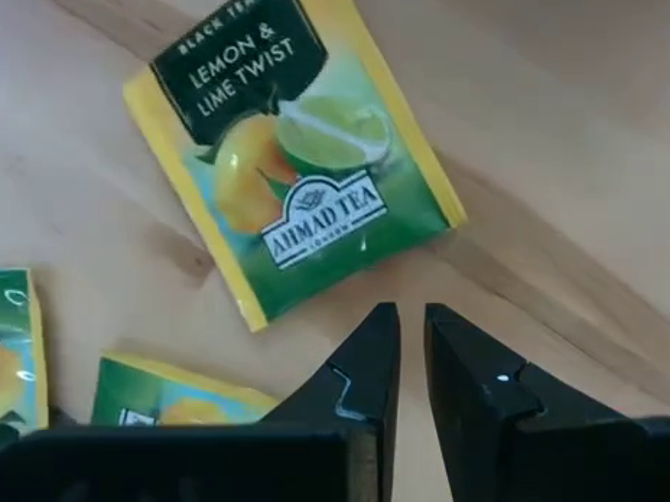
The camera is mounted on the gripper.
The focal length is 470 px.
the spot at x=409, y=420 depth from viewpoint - 0.128 meters.
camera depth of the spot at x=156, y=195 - 0.136 meters.
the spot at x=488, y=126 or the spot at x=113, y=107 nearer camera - The spot at x=488, y=126.
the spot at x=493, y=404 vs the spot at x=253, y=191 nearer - The spot at x=493, y=404.
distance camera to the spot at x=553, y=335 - 0.116 meters.
